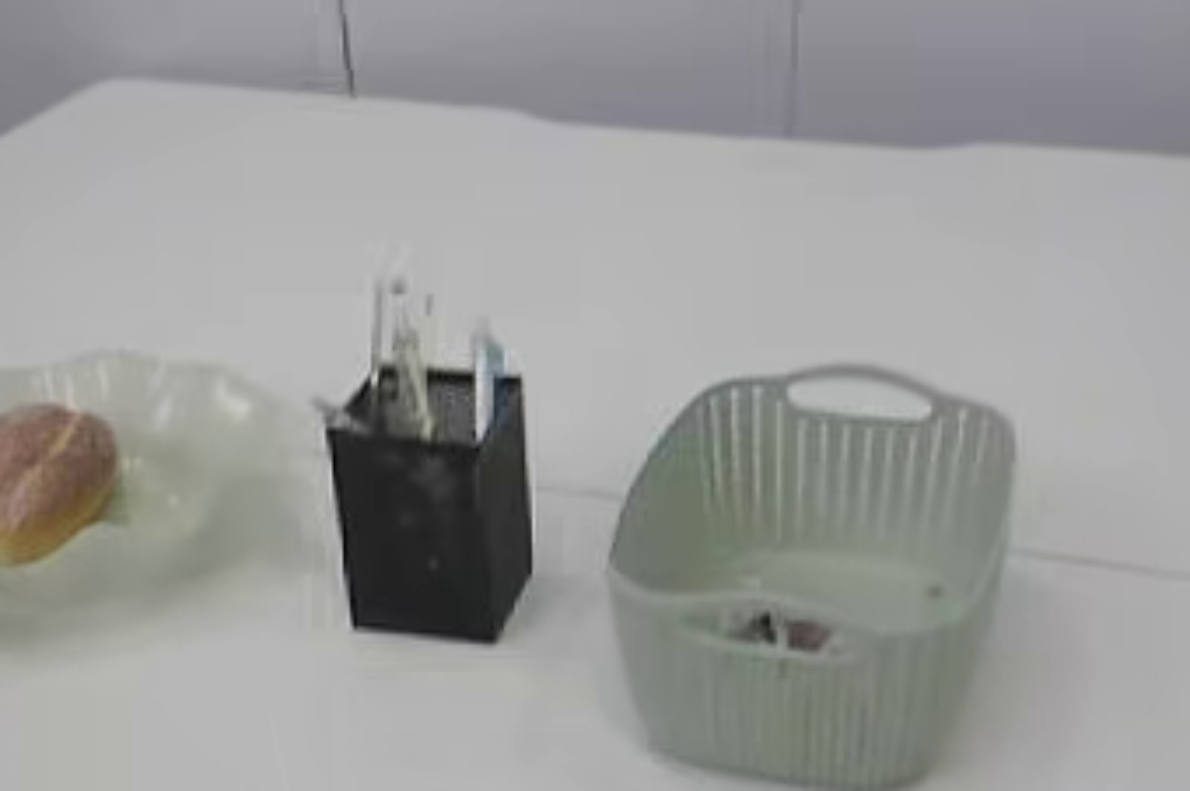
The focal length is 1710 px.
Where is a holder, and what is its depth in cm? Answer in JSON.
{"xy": [435, 509], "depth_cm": 76.2}
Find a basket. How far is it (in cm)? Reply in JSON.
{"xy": [803, 551], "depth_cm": 84.6}
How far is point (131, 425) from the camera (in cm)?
94.8
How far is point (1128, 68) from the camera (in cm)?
135.0
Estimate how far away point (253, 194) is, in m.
1.317
